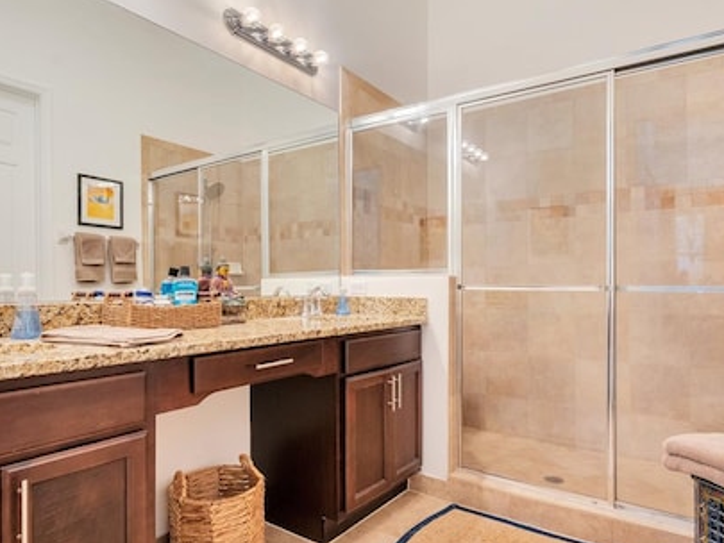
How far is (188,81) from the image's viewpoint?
6.38 feet

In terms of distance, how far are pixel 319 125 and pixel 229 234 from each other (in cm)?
83

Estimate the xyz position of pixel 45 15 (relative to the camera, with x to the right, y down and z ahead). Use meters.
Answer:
(-0.97, -0.79, 1.55)

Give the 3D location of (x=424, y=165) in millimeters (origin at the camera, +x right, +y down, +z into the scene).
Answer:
(383, -631, 2873)

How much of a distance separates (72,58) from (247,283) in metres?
1.06

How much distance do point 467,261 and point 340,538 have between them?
1408 millimetres

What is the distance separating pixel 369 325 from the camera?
6.35 ft

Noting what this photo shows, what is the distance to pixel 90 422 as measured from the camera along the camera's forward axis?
1.10m

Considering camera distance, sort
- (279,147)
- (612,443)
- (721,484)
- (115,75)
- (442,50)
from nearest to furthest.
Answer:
(721,484) → (115,75) → (612,443) → (279,147) → (442,50)

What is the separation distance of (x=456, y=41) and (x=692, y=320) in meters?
2.31

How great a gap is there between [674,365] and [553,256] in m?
0.85

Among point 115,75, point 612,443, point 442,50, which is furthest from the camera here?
point 442,50

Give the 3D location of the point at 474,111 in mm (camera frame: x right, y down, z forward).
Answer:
(581, -810, 2440)

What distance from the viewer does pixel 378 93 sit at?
118 inches

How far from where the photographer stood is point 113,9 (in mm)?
1725

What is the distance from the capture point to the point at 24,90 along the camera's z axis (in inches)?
58.3

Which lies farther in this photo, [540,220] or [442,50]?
[442,50]

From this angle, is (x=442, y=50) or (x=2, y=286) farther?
(x=442, y=50)

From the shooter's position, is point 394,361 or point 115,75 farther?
point 394,361

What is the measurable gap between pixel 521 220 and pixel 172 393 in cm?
223

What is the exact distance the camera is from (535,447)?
266 cm

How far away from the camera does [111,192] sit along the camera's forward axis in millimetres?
1658

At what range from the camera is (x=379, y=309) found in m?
2.50
